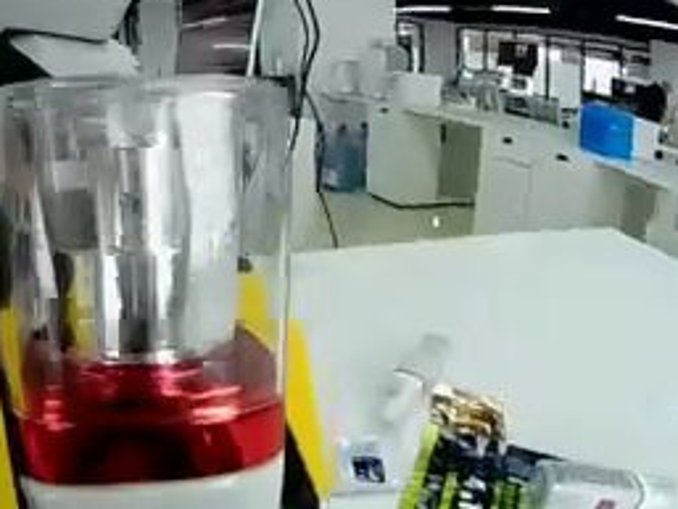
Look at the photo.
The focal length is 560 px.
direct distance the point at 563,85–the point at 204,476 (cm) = 608.7
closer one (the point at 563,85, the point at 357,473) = point at 357,473
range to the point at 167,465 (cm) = 6.3
